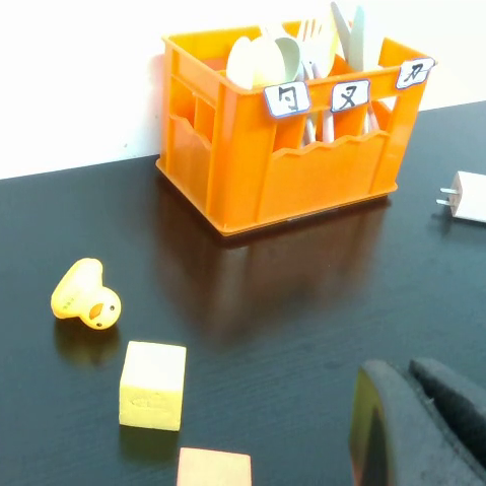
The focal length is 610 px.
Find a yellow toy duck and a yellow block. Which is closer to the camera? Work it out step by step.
Yellow toy duck: pixel (80, 295), depth ~ 43.1 cm
Yellow block: pixel (154, 366), depth ~ 37.5 cm
Compare the depths: 37.5 < 43.1
Closer: yellow block
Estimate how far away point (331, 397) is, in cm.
41.1
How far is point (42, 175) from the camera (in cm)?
63.7
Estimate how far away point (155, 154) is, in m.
0.688
